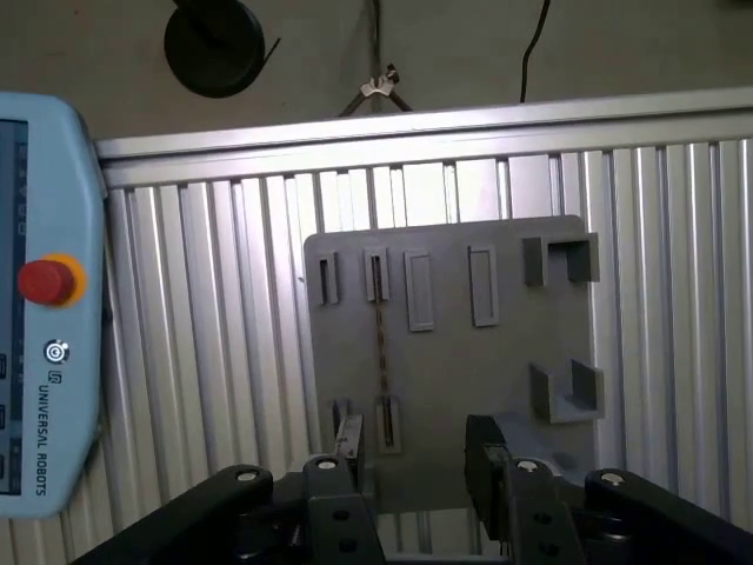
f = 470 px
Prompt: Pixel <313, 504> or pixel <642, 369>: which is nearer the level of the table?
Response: Pixel <642, 369>.

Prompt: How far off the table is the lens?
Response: 35 centimetres.

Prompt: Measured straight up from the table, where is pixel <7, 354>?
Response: 3 centimetres.

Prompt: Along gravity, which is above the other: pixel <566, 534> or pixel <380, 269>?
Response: Pixel <566, 534>.

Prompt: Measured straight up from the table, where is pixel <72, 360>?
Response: 3 centimetres.

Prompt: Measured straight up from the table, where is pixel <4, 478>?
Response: 3 centimetres.

